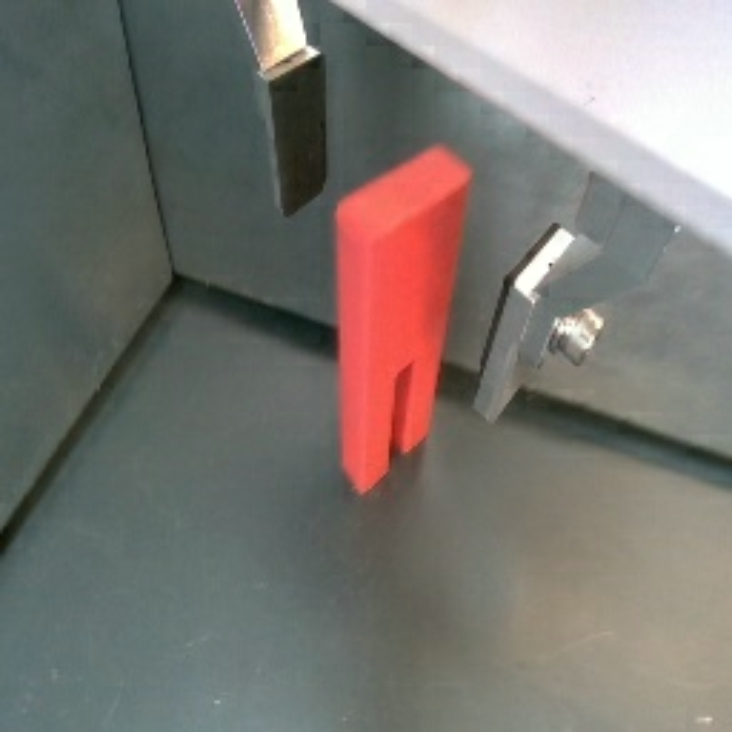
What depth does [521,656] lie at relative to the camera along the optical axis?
6.32 inches

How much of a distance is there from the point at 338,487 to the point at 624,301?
0.458 feet

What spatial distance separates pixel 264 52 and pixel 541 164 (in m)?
0.135

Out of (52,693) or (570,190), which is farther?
(570,190)

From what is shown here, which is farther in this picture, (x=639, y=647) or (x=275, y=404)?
(x=275, y=404)

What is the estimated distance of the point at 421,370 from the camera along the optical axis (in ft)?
0.558

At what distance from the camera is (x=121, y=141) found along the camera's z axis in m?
0.236

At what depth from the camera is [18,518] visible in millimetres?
184

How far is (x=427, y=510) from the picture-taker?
0.188 m

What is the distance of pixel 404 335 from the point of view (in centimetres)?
14.9

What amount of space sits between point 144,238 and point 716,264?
0.270m

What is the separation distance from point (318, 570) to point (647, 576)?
130mm

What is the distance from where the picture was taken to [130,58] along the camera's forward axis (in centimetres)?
24.8

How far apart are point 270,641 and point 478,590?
0.080m

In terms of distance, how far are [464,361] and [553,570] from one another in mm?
77

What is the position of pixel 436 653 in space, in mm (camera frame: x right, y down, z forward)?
(28, 77, 161)

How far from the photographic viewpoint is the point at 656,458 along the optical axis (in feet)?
0.660

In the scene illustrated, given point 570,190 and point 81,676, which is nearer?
point 81,676

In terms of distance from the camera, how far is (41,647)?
160 millimetres

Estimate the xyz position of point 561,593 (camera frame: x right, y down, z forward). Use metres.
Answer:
(0.079, 0.065, 0.172)

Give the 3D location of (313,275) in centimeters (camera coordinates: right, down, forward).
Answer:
(-2.2, -3.5, 22.7)
